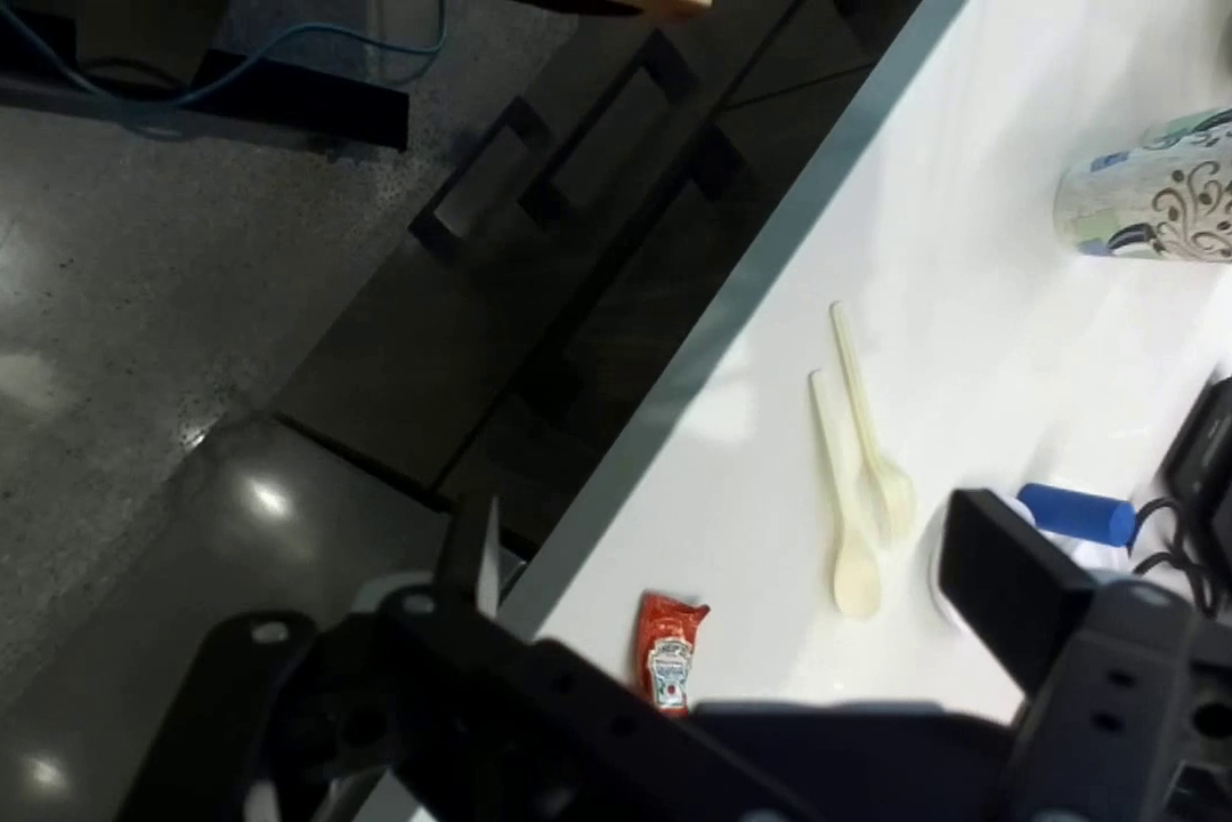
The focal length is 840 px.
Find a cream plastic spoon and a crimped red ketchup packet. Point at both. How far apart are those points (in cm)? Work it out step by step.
Cream plastic spoon: pixel (856, 581), depth ≈ 47.3 cm
Crimped red ketchup packet: pixel (669, 651), depth ≈ 40.6 cm
Difference in the image plane ≈ 11.6 cm
Depth difference = 47.3 − 40.6 = 6.7 cm
Distance = √(difference in the image plane² + depth difference²) = √(11.6² + 6.7²) = 13.4 cm
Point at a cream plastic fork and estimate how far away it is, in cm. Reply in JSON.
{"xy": [867, 424], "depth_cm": 46.4}
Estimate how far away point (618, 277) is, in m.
0.53
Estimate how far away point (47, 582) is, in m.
1.02
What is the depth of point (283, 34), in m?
1.07
